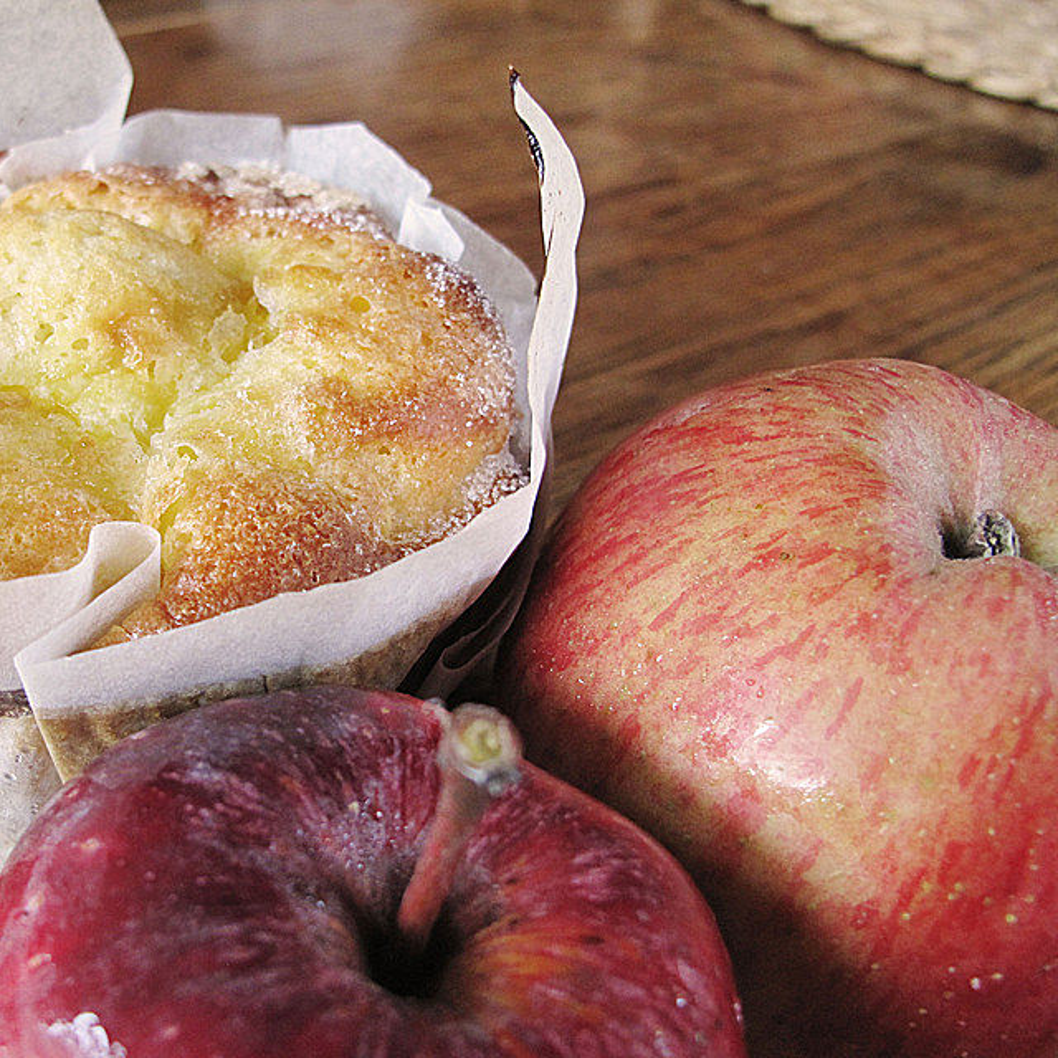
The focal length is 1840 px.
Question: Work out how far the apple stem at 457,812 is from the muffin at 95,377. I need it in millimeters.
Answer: 66 mm

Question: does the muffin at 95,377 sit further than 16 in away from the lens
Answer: No

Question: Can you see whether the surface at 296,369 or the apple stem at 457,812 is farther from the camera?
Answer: I'd go with the surface at 296,369.

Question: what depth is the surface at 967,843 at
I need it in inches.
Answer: Around 5.7 in.

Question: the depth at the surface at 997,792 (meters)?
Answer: Its depth is about 0.145 m.

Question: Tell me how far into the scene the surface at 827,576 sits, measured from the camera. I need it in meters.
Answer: I'd estimate 0.153 m.

